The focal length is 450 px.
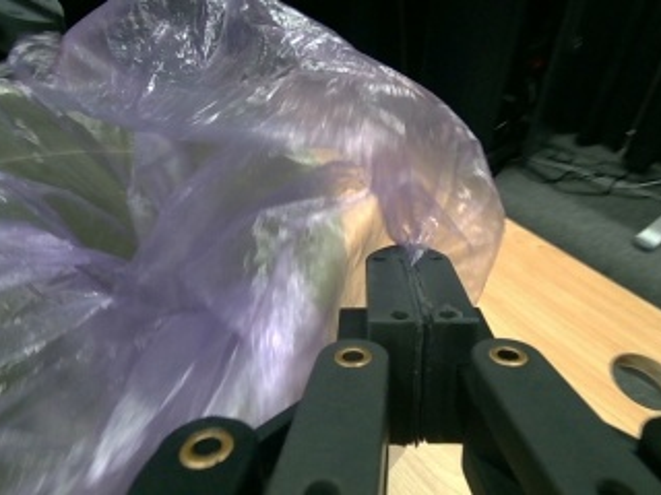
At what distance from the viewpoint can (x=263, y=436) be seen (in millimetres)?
63

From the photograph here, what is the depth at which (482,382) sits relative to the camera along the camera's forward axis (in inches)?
2.49

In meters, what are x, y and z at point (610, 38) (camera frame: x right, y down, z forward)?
(1.092, -0.819, 1.662)

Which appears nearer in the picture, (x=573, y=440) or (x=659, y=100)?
(x=573, y=440)

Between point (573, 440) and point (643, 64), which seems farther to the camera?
point (643, 64)

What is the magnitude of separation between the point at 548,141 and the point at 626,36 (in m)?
0.469

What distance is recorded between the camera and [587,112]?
1867mm

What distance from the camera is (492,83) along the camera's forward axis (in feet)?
4.692

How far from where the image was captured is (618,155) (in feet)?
6.016

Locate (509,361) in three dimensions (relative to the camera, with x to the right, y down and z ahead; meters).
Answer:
(0.027, 0.017, 0.066)

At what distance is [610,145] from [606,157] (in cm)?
8.9

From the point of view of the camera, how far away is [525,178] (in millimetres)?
1726

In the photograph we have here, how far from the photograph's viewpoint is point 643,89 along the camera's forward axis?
1.681 meters

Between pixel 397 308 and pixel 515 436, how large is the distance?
0.033 metres

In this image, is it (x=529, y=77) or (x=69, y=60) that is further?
(x=529, y=77)

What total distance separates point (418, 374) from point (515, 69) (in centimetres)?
162.0

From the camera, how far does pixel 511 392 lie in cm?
5.9
